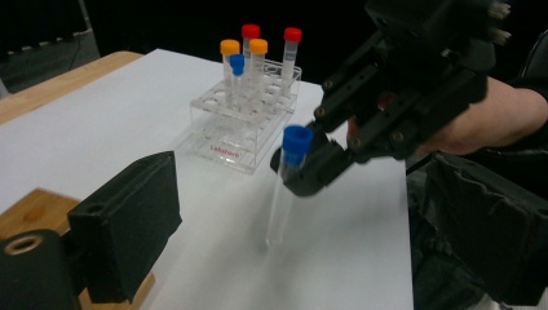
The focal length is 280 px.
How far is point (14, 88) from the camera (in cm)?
152.4
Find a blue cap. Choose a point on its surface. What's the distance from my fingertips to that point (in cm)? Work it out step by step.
Where the fingertips would meet: at (297, 174), depth ≈ 11.4 cm
Blue cap: at (297, 133), depth ≈ 16.6 cm
Forward = object depth − fingertip depth = 16.6 − 11.4 = 5.2 cm
Right of the fingertips ≈ 0.5 cm
Down from the fingertips ≈ -2.0 cm
Total distance = √(forward² + right² + down²) = √(5.2² + 0.5² + (-2.0)²) = 5.6 cm
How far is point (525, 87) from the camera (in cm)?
22.0
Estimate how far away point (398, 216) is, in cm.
29.7
